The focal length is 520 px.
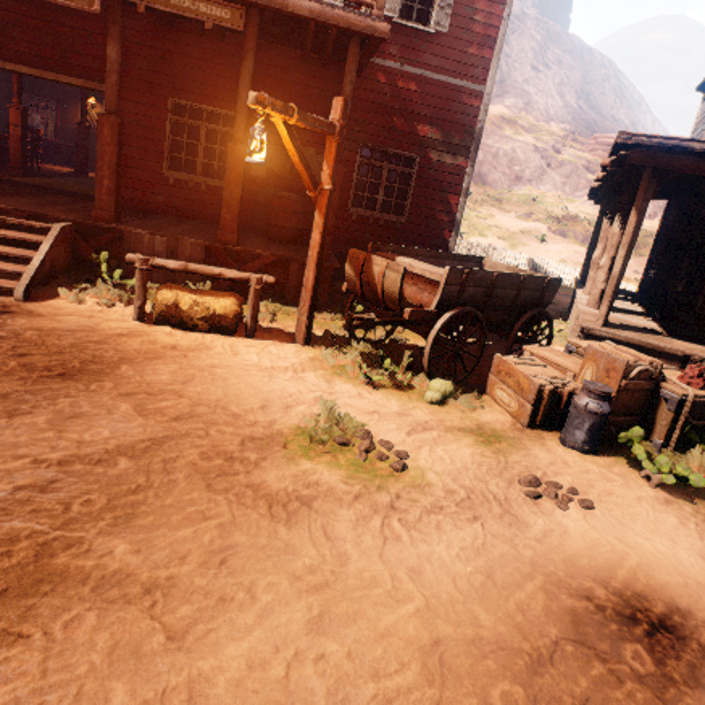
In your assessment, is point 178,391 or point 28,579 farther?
point 178,391

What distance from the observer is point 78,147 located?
17958 millimetres

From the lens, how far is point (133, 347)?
20.9ft

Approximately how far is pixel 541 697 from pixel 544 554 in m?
1.29

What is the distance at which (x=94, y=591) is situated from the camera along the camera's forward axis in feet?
9.40

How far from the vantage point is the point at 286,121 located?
615cm

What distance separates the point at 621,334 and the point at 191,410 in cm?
635

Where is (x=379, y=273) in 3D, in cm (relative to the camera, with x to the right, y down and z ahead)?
(36, -101, 655)

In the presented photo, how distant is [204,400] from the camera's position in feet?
17.5

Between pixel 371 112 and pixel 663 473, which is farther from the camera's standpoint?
pixel 371 112

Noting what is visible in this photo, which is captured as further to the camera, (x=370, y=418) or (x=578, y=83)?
(x=578, y=83)

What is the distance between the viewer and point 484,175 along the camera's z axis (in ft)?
149

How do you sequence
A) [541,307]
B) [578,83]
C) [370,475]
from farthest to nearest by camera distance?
[578,83], [541,307], [370,475]

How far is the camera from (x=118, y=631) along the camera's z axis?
2.65 m

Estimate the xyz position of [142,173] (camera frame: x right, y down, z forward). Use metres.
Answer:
(-4.42, -3.81, 11.23)

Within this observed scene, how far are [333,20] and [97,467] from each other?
7235mm

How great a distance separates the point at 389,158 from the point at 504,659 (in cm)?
1091

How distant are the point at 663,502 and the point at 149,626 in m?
4.70

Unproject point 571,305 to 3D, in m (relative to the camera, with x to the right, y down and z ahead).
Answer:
(6.41, -1.37, 14.66)

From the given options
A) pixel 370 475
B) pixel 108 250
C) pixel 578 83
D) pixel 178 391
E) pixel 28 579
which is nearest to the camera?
pixel 28 579

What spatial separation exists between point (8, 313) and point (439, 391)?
551cm

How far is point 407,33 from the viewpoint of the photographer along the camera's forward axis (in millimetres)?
10899

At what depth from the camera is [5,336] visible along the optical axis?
6.04 m
